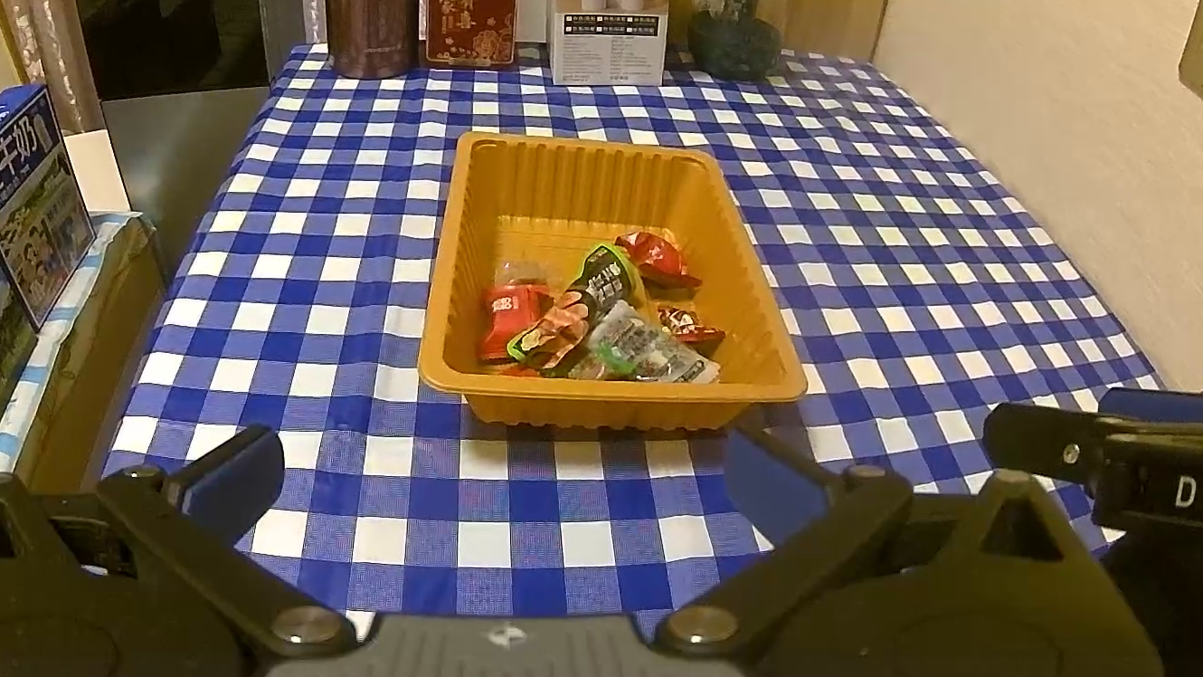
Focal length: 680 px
Comparing the orange tray at (772, 328) and the red box at (474, 3), the physically smaller object is the red box.
toward the brown canister, the camera-relative depth direction for the orange tray at (772, 328): farther
In this photo, the way the orange tray at (772, 328) must go, left or right, to reach the brown canister is left.
To reach the orange tray at (772, 328), the red box at (474, 3) would have to move horizontally in the image, toward the right.
